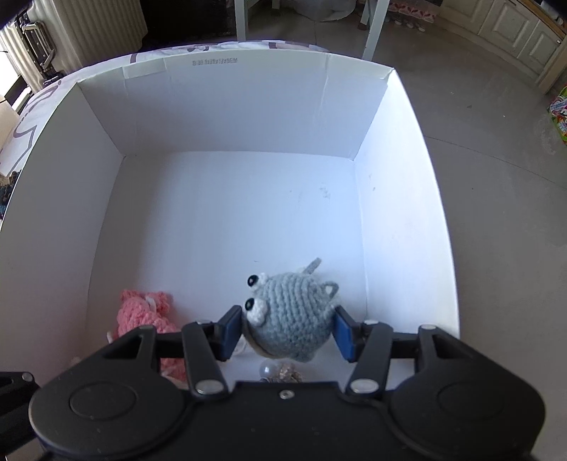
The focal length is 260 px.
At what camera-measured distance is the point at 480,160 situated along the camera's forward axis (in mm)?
507

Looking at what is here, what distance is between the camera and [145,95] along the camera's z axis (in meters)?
0.170

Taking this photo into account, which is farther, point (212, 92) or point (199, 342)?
point (212, 92)

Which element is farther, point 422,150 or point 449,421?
point 422,150

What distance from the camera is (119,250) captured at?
0.210 m

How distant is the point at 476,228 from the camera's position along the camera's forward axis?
1.444 feet

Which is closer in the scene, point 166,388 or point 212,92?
point 166,388

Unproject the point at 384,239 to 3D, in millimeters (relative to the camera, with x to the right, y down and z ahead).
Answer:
(68, -4, 182)

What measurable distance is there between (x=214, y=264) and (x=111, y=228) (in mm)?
118

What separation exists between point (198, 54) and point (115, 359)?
0.191m

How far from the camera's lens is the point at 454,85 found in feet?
2.031

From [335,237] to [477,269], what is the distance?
0.373 m

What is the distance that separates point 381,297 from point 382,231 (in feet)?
0.161

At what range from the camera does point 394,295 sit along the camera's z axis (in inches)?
6.29

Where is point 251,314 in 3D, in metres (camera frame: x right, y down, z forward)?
(-0.018, 0.032, 0.117)

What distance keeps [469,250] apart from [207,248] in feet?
1.520

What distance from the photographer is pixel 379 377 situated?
5.8 centimetres

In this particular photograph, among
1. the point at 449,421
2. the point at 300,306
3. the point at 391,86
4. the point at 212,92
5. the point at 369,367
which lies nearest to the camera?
the point at 449,421

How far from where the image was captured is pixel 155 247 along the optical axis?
0.213 meters

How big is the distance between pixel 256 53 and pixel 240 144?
10.3 centimetres

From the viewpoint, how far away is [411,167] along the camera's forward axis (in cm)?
13.9

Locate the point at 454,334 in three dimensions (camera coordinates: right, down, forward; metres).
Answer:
(0.071, 0.038, 0.093)

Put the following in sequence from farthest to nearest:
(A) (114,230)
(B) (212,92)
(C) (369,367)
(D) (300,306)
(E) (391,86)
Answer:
1. (A) (114,230)
2. (B) (212,92)
3. (E) (391,86)
4. (D) (300,306)
5. (C) (369,367)
